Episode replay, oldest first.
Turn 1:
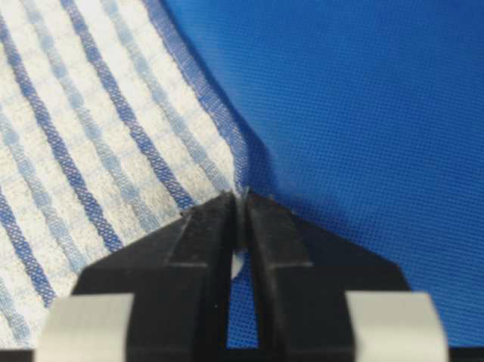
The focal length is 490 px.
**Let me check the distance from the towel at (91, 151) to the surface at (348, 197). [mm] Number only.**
88

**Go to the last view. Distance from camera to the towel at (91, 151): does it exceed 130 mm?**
yep

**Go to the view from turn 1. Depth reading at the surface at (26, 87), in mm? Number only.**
172

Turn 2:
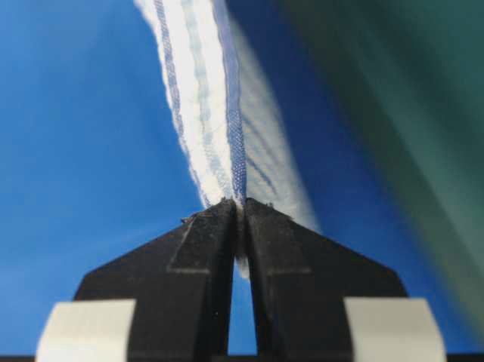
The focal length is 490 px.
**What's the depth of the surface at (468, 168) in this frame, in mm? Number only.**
393

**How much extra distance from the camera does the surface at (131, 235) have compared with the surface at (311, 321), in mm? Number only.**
306

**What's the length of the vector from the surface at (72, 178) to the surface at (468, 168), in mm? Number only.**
317

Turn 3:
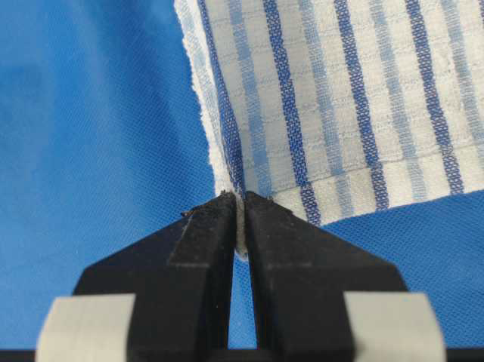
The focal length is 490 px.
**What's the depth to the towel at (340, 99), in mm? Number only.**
197

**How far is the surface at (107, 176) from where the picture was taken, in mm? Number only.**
214

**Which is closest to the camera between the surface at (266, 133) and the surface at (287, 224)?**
surface at (287, 224)

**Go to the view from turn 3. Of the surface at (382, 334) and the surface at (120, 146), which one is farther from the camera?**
surface at (120, 146)

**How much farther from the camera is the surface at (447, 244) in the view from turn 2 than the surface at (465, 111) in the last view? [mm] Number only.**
211

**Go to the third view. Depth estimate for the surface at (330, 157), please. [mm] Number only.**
198

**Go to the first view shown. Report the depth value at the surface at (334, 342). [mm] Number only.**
78

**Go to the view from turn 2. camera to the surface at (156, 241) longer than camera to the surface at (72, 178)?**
nope

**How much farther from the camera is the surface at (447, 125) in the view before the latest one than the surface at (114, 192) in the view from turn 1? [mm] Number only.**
242

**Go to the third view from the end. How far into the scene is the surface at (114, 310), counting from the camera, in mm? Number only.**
77

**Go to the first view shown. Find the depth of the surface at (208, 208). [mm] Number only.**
129

